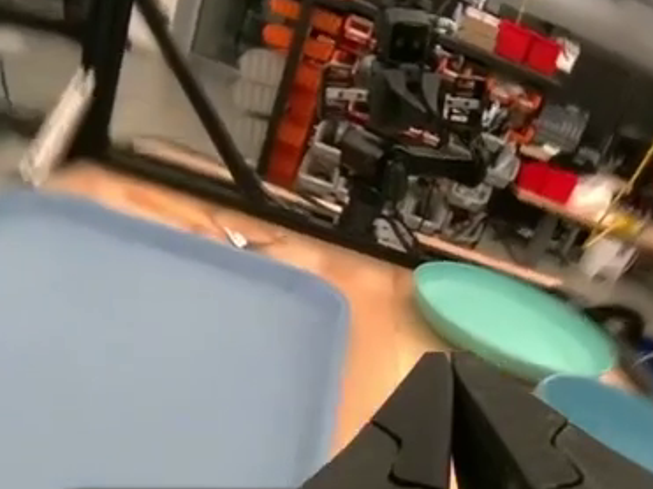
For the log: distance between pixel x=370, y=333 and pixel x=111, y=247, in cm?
26.2 centimetres.
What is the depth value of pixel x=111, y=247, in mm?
565 millimetres.
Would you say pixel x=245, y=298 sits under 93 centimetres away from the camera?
Yes.
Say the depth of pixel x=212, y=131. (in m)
0.751 metres.
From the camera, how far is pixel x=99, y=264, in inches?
20.8 inches.
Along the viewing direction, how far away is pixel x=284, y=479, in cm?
34.6 centimetres.
